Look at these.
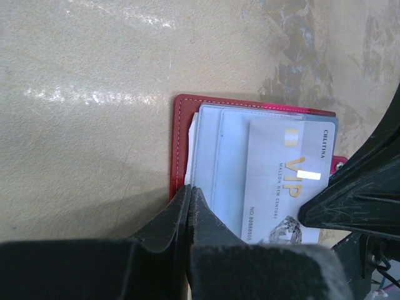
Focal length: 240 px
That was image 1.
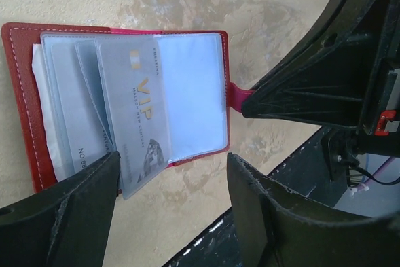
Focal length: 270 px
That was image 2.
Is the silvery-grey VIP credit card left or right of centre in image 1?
Right.
